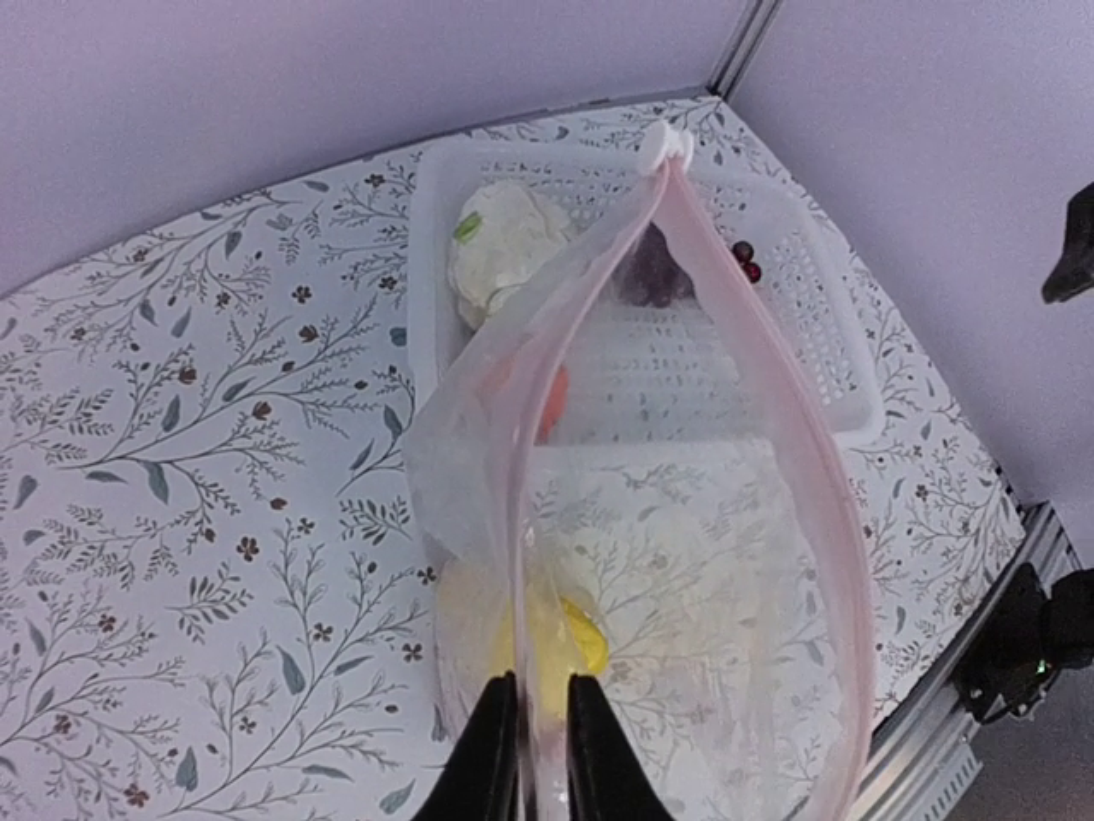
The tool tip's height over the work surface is 12in.
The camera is 16in above the work surface.
